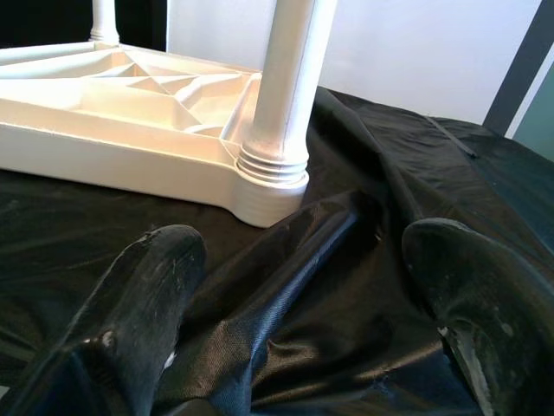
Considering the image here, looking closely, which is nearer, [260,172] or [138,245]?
[138,245]

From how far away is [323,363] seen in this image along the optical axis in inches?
5.71

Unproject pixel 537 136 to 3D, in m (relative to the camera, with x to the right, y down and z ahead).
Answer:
(0.672, -0.165, 0.907)

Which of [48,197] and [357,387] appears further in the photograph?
[48,197]

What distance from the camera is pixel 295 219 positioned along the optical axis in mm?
213

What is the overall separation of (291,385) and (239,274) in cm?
5.3

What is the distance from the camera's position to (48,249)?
0.180 metres

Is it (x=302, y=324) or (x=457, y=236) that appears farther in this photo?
(x=302, y=324)

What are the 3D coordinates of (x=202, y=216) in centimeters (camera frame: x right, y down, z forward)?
(-5.3, 1.1, 24.9)

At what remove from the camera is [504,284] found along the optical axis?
0.066 m

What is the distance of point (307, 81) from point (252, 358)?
15.9cm

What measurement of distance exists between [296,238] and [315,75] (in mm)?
100

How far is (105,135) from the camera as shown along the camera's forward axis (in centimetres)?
28.2

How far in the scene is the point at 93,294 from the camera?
63 mm

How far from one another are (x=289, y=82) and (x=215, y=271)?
0.121 meters

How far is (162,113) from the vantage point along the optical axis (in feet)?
1.257

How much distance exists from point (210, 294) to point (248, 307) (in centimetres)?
3.0

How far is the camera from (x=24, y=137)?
0.790ft

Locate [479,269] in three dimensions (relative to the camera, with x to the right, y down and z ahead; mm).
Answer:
(41, 14, 72)

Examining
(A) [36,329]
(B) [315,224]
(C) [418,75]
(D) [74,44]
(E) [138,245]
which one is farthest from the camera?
(C) [418,75]

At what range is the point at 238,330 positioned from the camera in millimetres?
122

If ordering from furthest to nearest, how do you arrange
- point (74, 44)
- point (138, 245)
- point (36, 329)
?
point (74, 44), point (36, 329), point (138, 245)
